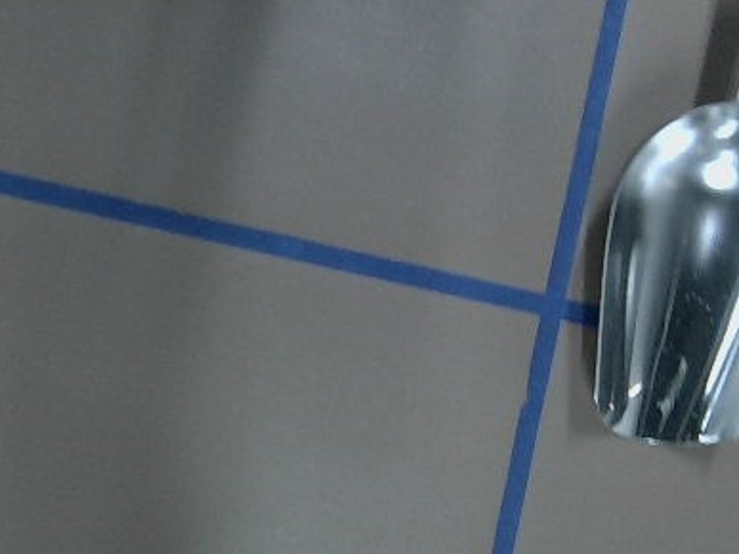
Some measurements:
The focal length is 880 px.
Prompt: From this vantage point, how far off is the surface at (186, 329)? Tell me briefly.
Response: I'd estimate 15.0 in.

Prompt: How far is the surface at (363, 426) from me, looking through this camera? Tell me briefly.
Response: Approximately 15.2 in.

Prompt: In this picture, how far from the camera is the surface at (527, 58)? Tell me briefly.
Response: 15.8 in or so.

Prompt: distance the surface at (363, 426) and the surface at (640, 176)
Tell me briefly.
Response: Looks like 6.3 in.

